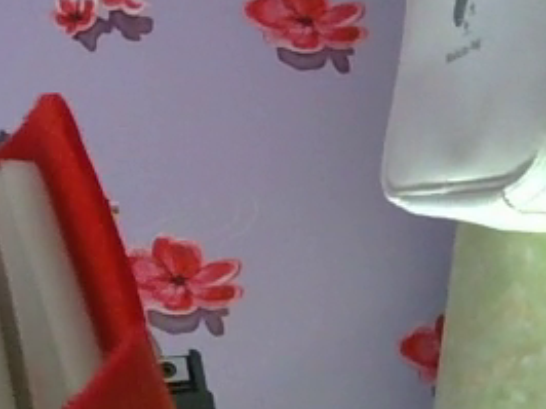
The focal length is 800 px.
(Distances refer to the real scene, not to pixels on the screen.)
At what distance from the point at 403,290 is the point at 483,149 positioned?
1.156ft

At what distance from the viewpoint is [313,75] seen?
76.9 cm

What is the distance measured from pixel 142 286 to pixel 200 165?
0.407 ft

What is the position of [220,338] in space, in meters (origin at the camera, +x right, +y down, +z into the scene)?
(-0.049, 0.122, 0.735)

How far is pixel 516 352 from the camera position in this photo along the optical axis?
1.797 ft

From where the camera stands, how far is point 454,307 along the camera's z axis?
661mm

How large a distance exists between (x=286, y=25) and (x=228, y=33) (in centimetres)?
5.6

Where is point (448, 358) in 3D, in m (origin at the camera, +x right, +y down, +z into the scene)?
(0.140, 0.124, 0.658)

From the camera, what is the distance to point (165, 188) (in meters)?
0.738

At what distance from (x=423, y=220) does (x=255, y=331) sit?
191 mm

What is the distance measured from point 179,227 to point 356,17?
26.5cm

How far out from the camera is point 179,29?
75.3 cm

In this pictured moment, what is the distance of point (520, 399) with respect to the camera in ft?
1.744

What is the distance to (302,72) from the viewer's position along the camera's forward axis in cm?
76.8

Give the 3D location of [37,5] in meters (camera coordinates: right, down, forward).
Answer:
(-0.221, -0.187, 0.732)

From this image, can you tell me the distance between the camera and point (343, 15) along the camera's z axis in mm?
779

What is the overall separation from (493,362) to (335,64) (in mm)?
328

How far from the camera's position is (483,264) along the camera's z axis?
622 mm
